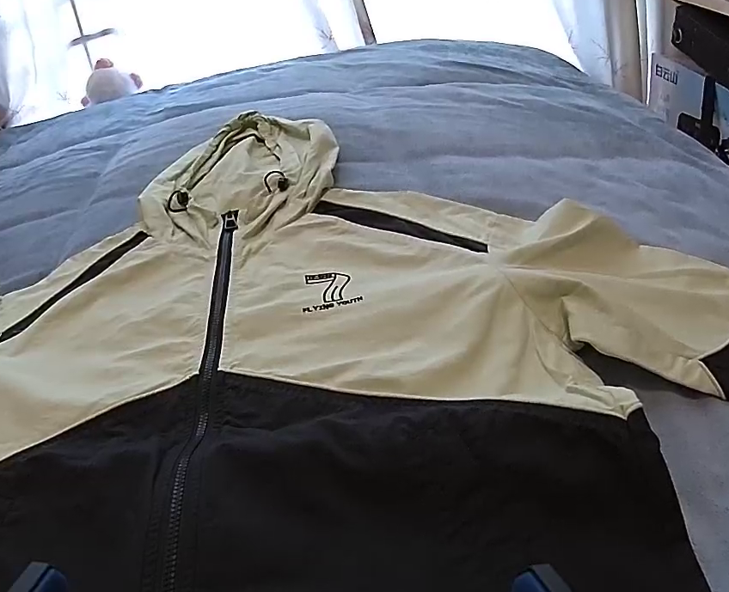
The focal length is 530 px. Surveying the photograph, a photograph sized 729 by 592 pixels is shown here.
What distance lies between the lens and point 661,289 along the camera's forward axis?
42.8 cm

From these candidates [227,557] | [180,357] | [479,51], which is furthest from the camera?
[479,51]

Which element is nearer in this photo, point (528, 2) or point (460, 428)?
point (460, 428)

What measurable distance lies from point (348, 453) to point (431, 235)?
0.28 metres

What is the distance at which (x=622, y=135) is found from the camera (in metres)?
0.75

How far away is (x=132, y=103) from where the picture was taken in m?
1.15

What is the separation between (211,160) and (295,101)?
275mm

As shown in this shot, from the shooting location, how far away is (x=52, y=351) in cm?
43.0

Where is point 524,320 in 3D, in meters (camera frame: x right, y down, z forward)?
(0.125, 0.015, 0.397)

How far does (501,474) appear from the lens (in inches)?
10.84

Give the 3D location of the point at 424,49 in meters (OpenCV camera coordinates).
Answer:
(0.158, -0.602, 1.172)

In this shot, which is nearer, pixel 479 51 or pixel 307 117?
pixel 307 117

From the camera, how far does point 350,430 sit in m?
0.30

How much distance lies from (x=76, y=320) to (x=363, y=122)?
0.52 meters

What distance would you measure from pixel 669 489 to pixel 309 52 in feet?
4.52

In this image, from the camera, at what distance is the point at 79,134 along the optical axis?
1.01 m

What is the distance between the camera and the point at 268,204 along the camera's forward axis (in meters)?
0.59

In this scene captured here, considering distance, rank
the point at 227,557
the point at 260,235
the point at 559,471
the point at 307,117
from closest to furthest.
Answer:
the point at 227,557 → the point at 559,471 → the point at 260,235 → the point at 307,117

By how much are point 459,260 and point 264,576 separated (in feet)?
1.06

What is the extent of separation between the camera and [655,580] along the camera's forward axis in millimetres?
219

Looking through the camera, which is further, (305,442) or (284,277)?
(284,277)

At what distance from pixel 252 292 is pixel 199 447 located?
0.19 m

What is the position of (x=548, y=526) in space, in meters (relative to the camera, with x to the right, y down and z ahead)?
(0.103, 0.118, 0.253)
